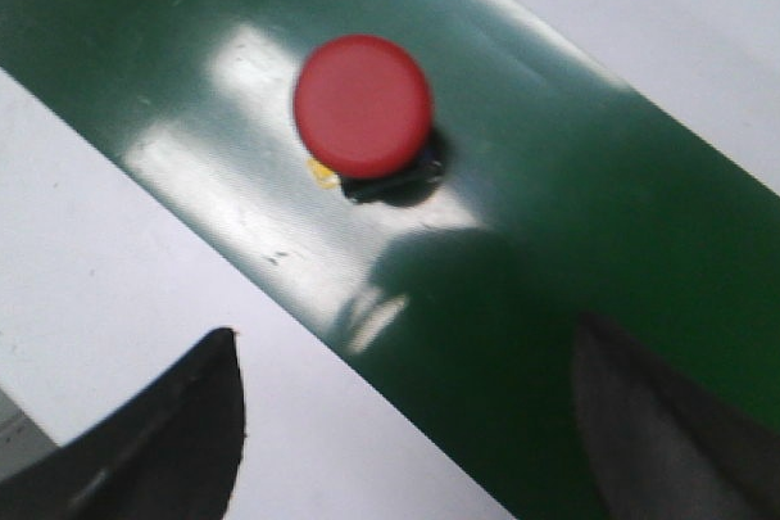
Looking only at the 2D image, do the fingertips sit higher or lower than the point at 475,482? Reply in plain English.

In the 2D image, the fingertips appear higher than the point at 475,482.

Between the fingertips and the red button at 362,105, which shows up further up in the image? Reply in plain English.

The red button at 362,105 is further up in the image.

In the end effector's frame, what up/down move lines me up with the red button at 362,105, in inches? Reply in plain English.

The TCP, moving up or down in gripper coordinates to center on the red button at 362,105, needs to go 1.3 in up.

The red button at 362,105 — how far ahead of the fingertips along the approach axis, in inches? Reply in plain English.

Counting only the direction the gripper points, the red button at 362,105 is ahead of the jaw tips by 2.9 in.

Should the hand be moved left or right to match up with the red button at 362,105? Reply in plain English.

In the photo, the red button at 362,105 is found to the left of the gripper.

